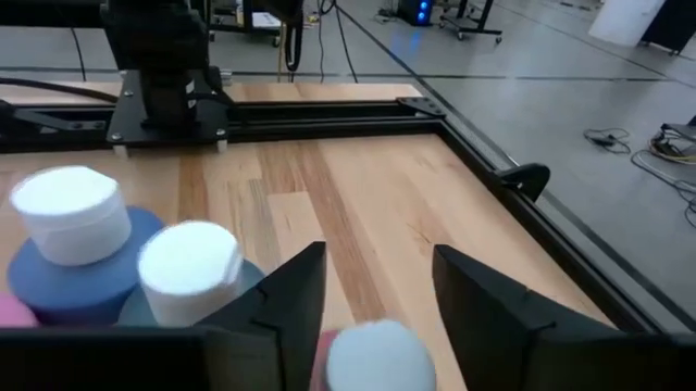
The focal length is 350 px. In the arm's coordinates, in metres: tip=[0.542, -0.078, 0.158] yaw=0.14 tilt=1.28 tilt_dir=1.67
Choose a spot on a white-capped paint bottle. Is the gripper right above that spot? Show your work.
White-capped paint bottle: at (375, 356)
Going straight down, the gripper lands: below the image
Offset right in the image: about -0.003 m
Offset up in the image: about -0.032 m, ignoring height (the point only appears above the landing spot because of the viewpoint)
Image right, in the arm's axes = (cos(yaw), sin(yaw)) = (cos(0.14), sin(0.14)) = (0.990, 0.140)
Image up, in the arm's axes = (-sin(yaw), cos(yaw)) = (-0.140, 0.990)
Move = offset right * image right + offset up * image up = -0.003 * (0.990, 0.140) + (-0.032) * (-0.140, 0.990) = (0.002, -0.032) m
Target = tip + move = (0.542, -0.078) + (0.002, -0.032) = (0.544, -0.110) m
Distance to move = sqrt(0.002^2 + (-0.032)^2) = 0.032 m
Lined up (within 0.02 m)? 0.032 >= 0.02, so no
